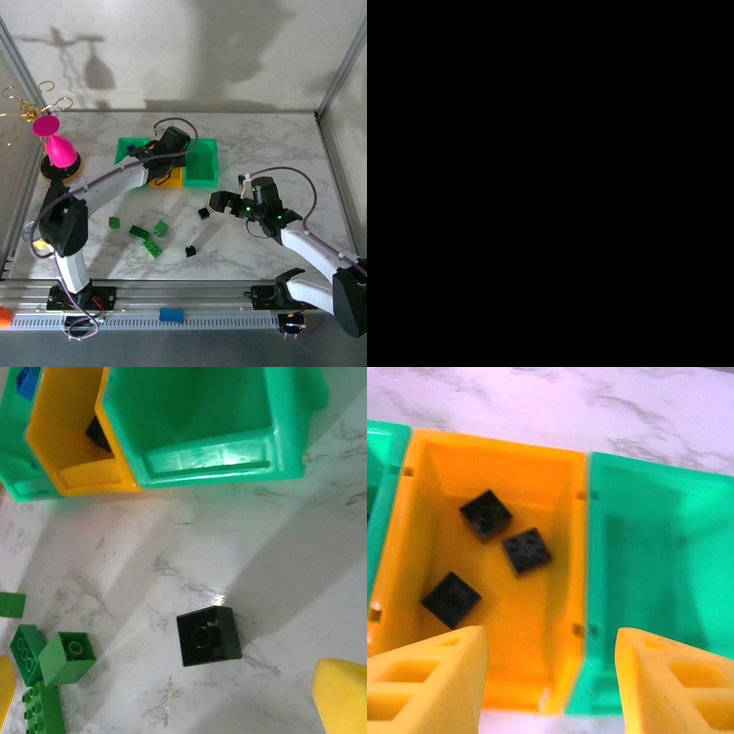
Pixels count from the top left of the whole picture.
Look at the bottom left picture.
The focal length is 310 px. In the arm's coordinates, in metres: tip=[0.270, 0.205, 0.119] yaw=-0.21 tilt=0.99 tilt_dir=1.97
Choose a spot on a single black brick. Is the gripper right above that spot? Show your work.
Single black brick: at (208, 636)
Where the gripper would land: (289, 665)
Error right in the picture ≈ -0.038 m
Error up in the picture ≈ 0.016 m
Picture right, in the arm's axes = (cos(yaw), sin(yaw)) = (cos(-0.21), sin(-0.21)) = (0.978, -0.208)
Picture up, in the arm's axes = (-sin(yaw), cos(yaw)) = (0.208, 0.978)
Move = error right × picture right + error up × picture up = -0.038 × (0.978, -0.208) + 0.016 × (0.208, 0.978) = (-0.034, 0.024) m
Target = tip + move = (0.270, 0.205) + (-0.034, 0.024) = (0.236, 0.229) m
Length of the move = √((-0.034)² + 0.024²) = 0.042 m
Lined up (within 0.02 m)? 0.042 ≥ 0.02, so no
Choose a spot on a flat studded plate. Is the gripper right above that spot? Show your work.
Flat studded plate: at (42, 711)
Where the gripper would land: (289, 665)
Error right in the picture ≈ -0.227 m
Error up in the picture ≈ -0.046 m
Picture right, in the arm's axes = (cos(yaw), sin(yaw)) = (cos(-0.21), sin(-0.21)) = (0.978, -0.208)
Picture up, in the arm's axes = (-sin(yaw), cos(yaw)) = (0.208, 0.978)
Move = error right × picture right + error up × picture up = -0.227 × (0.978, -0.208) + (-0.046) × (0.208, 0.978) = (-0.232, 0.002) m
Target = tip + move = (0.270, 0.205) + (-0.232, 0.002) = (0.038, 0.207) m
Length of the move = √((-0.232)² + 0.002²) = 0.232 m
Lined up (within 0.02 m)? 0.232 ≥ 0.02, so no
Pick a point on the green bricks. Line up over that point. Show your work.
Green bricks: at (67, 657)
Where the gripper would land: (289, 665)
Error right in the picture ≈ -0.183 m
Error up in the picture ≈ 0.003 m
Picture right, in the arm's axes = (cos(yaw), sin(yaw)) = (cos(-0.21), sin(-0.21)) = (0.978, -0.208)
Picture up, in the arm's axes = (-sin(yaw), cos(yaw)) = (0.208, 0.978)
Move = error right × picture right + error up × picture up = -0.183 × (0.978, -0.208) + 0.003 × (0.208, 0.978) = (-0.178, 0.041) m
Target = tip + move = (0.270, 0.205) + (-0.178, 0.041) = (0.092, 0.246) m
Length of the move = √((-0.178)² + 0.041²) = 0.183 m
Lined up to begin with (within 0.02 m)? 0.183 ≥ 0.02, so no
